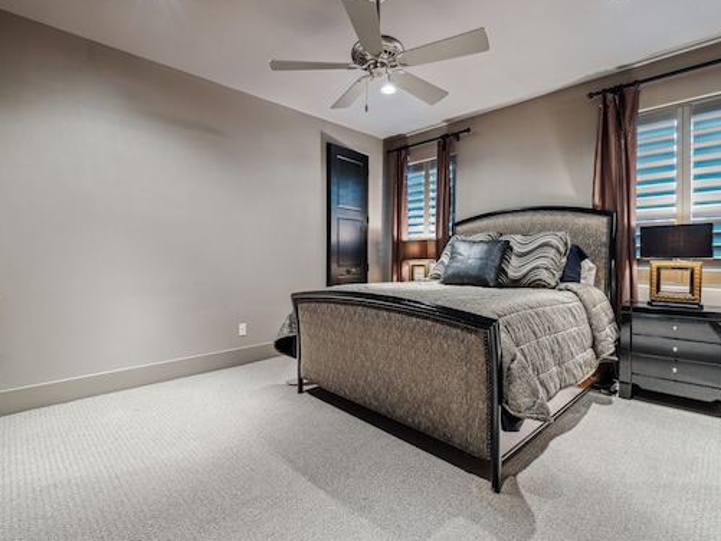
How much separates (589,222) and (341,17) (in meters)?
2.69

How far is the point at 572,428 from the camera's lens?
2355 mm

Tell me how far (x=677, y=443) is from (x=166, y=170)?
13.7ft

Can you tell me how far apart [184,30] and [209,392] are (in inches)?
110

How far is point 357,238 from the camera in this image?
5015 mm

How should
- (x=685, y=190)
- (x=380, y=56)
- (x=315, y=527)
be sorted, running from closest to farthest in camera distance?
(x=315, y=527) → (x=380, y=56) → (x=685, y=190)

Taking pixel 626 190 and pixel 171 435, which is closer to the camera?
pixel 171 435

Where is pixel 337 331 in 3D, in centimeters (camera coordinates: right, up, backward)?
(-16, -44, -262)

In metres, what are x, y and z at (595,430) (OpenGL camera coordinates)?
(1.46, -1.01, -2.31)

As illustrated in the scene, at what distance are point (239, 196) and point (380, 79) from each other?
1772 mm

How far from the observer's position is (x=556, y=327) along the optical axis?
2259 mm

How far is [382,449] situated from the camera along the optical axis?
82.3 inches

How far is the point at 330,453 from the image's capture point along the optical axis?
6.70 ft

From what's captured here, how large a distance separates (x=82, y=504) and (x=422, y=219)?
433 centimetres

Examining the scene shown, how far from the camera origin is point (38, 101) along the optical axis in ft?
8.80

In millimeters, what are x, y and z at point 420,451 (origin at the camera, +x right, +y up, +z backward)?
(339, -1020, -2079)

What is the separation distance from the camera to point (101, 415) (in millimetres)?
2569

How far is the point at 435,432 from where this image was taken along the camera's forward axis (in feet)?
6.60

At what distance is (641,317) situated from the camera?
2.78 meters

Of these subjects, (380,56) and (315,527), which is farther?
(380,56)

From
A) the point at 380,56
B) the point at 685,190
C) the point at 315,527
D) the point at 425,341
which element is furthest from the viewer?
the point at 685,190

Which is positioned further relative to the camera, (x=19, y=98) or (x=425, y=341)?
(x=19, y=98)

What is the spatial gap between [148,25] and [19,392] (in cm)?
278
